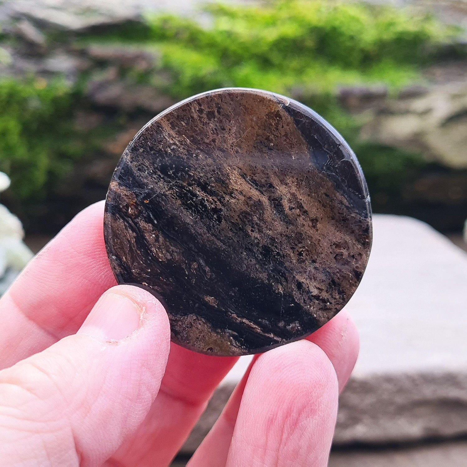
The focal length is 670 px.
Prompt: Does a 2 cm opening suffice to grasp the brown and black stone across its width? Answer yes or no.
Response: No

